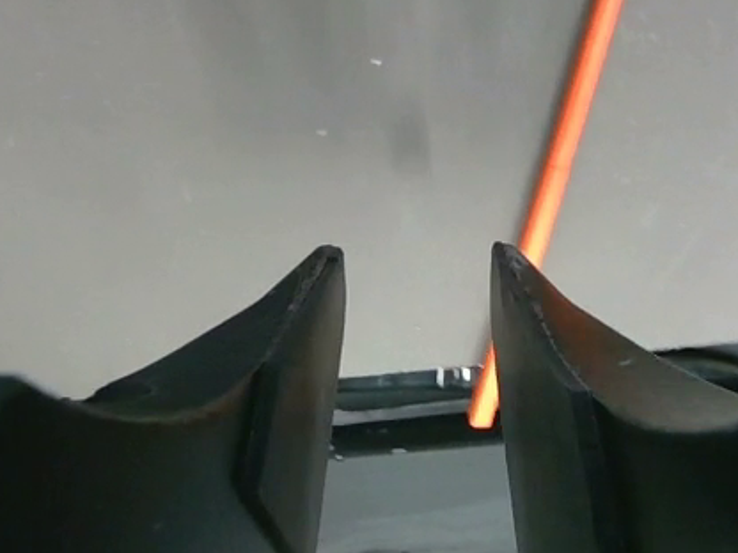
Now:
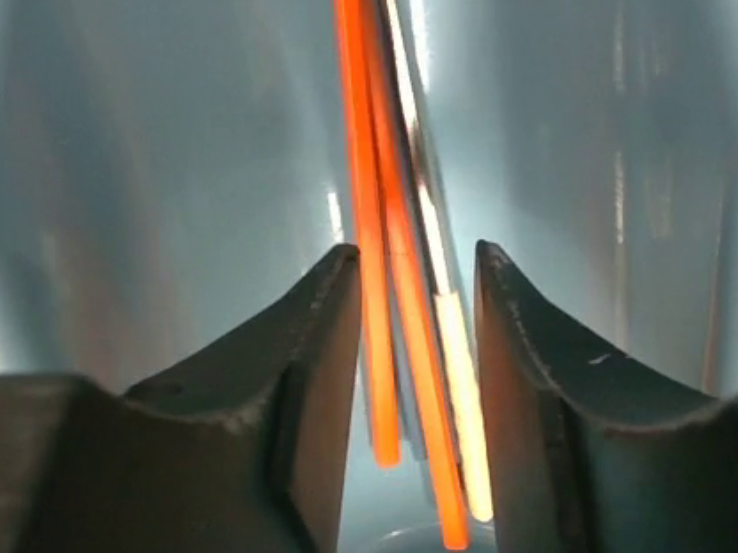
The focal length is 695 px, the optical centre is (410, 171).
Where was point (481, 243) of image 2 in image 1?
moved
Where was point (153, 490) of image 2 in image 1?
on the gripper
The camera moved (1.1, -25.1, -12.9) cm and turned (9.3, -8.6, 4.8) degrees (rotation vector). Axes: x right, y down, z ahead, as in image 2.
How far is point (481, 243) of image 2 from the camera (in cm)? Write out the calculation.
Same point in image 1: it moved, so can't triangulate
Depth ≈ 14.9 cm
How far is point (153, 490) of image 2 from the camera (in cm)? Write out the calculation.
Same point in image 1: it moves with the camera, so can't triangulate
Depth ≈ 4.3 cm
